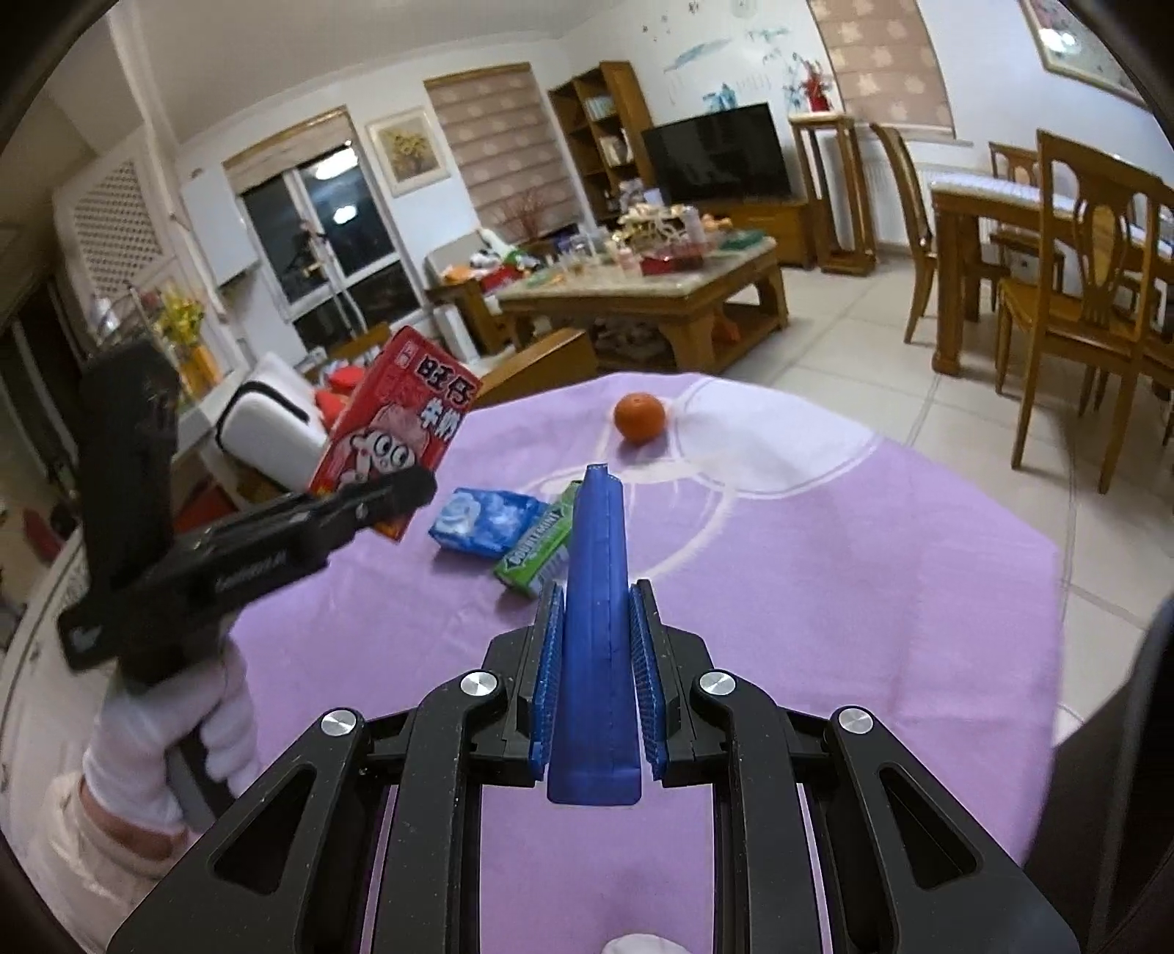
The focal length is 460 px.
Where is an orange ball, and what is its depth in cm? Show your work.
Location: (642, 415)
Edges: (627, 394), (653, 438)
Size in pixels = √((653 − 627)² + (438 − 394)²) = 51 px
True size ≈ 3.9 cm
Depth = focal length × true size / size in pixels = 460 × 3.9 / 51 = 35.2 cm
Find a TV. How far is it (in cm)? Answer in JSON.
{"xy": [727, 153], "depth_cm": 255.1}
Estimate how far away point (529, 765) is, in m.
0.073
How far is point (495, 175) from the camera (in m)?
3.219
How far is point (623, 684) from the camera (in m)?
0.102
